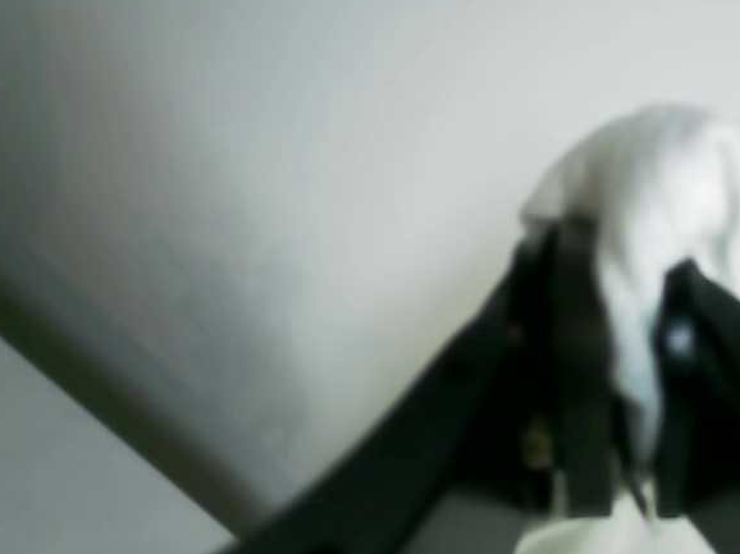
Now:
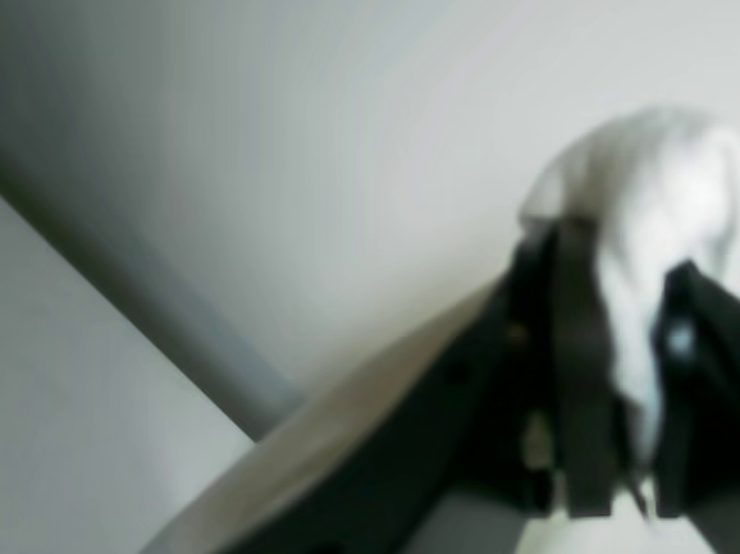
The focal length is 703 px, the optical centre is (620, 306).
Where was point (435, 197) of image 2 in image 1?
[333, 202]
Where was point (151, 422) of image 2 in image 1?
[39, 456]
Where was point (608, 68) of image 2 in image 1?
[499, 58]
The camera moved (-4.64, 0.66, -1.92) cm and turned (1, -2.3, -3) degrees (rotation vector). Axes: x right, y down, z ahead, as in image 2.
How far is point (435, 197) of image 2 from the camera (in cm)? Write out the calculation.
Match in image 1: (333, 202)
Lens distortion: small
Corrected for the turn = (333, 202) rotated by (-1, 2.3, 3) degrees = (371, 202)
Disparity in x = 371 − 435 = -64 px
Pixels from centre = 371 − 620 = -249 px
Depth = (focal length × move right − pixels from centre × move ahead) / disparity = (703 × (-4.64) − (-249) × (-1.92)) / (-64) = (-3261.92 − 478.08) / (-64) = -3740 / (-64) = 58.4 cm
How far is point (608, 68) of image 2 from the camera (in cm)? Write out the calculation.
Match in image 1: (499, 58)
Lens distortion: small
Corrected for the turn = (499, 58) rotated by (-1, 2.3, 3) degrees = (541, 68)
Disparity in x = 541 − 608 = -67 px
Pixels from centre = 541 − 620 = -79 px
Depth = (focal length × move right − pixels from centre × move ahead) / disparity = (703 × (-4.64) − (-79) × (-1.92)) / (-67) = (-3261.92 − 151.68) / (-67) = -3413.6 / (-67) = 50.9 cm
